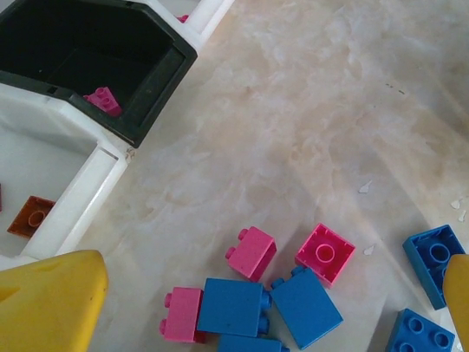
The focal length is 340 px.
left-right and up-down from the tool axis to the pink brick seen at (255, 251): left 13 mm, then down 97 mm
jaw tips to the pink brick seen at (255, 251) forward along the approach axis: 111 mm
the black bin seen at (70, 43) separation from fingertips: 412 mm
